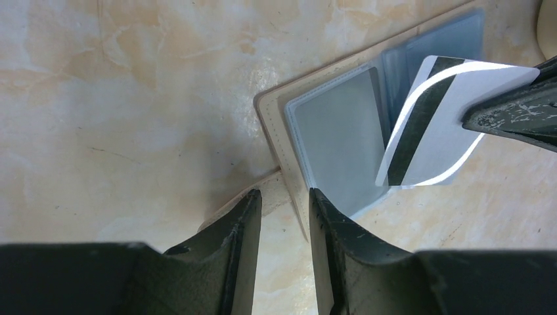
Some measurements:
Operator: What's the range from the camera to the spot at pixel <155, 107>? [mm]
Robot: The spot at pixel <155, 107> lies at roughly 117 millimetres from the camera.
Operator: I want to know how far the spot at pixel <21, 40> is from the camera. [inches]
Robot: The distance from the camera to the spot at pixel <21, 40> is 3.6 inches.
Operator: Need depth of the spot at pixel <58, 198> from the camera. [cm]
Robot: The camera is separated from the spot at pixel <58, 198> by 11.3 centimetres.
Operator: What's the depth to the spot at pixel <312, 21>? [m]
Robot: The spot at pixel <312, 21> has a depth from the camera of 0.133 metres.
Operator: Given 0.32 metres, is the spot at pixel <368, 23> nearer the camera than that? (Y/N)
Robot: Y
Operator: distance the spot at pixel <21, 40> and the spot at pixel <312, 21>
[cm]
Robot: From the spot at pixel <21, 40> to the spot at pixel <312, 21> it is 11.1 centimetres.
